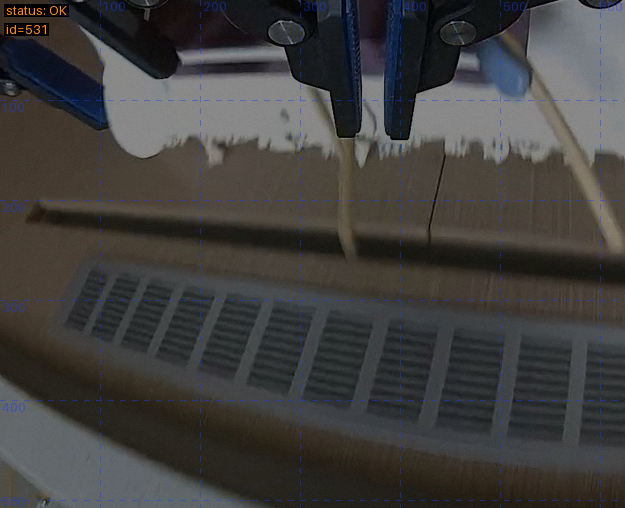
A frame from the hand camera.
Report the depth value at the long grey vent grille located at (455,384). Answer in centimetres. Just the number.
23.1
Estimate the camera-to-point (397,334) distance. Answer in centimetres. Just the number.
25.8
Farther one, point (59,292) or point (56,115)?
point (56,115)
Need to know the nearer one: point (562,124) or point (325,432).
point (562,124)
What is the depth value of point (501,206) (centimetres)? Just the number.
28.7
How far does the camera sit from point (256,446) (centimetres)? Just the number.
24.7
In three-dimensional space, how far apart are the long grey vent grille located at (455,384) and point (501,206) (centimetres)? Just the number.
12.5
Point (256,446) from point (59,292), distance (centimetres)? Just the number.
24.3
